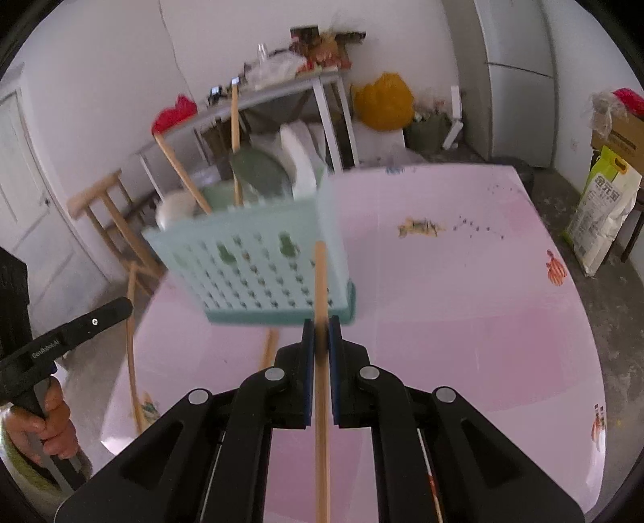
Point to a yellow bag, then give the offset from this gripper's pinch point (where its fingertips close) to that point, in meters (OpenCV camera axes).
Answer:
(382, 100), offset (0.409, -1.099, 1.163)

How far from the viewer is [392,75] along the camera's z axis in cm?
130.2

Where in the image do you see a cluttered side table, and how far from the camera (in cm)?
(282, 92), 75.0 cm

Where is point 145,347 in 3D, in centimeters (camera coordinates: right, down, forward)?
(-25.1, 11.8, 28.0)

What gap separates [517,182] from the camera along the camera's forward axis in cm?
34.8

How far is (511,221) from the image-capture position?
0.276 metres

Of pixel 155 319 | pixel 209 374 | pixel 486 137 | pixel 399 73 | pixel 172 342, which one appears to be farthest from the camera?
pixel 399 73

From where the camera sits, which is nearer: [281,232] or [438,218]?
[281,232]

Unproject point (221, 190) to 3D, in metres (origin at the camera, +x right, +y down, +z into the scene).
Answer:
(-0.095, -0.074, 0.222)

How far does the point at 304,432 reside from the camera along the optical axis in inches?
6.78

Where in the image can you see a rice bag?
[604, 213]

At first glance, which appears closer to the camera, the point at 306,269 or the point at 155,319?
the point at 306,269

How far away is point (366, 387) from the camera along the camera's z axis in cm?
7.4

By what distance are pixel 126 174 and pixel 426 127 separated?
2273 mm

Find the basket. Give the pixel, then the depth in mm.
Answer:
(250, 273), 211 mm

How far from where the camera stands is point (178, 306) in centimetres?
32.6

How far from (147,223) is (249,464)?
2052 mm

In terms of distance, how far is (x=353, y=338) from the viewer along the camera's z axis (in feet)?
0.750

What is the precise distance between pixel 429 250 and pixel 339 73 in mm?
1163

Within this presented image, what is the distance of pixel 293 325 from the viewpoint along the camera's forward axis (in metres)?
0.256

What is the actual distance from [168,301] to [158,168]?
1.953 meters
